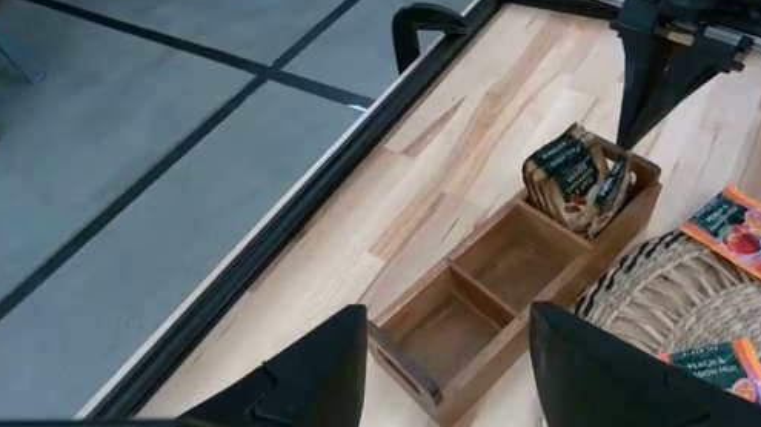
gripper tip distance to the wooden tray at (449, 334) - 26.7 centimeters
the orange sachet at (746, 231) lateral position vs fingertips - 25.0 centimeters to the right
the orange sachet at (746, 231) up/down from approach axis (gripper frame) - 6.7 centimeters down
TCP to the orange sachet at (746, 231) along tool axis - 26.3 centimeters
